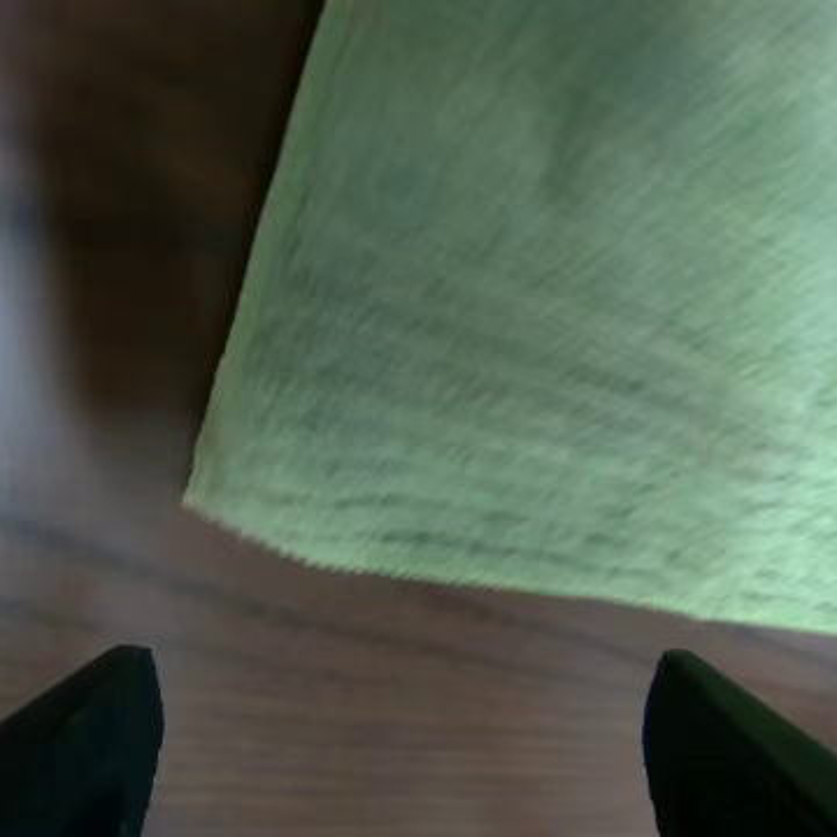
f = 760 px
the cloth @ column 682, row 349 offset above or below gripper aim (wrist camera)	0.013 m up
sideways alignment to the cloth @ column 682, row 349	0.064 m right
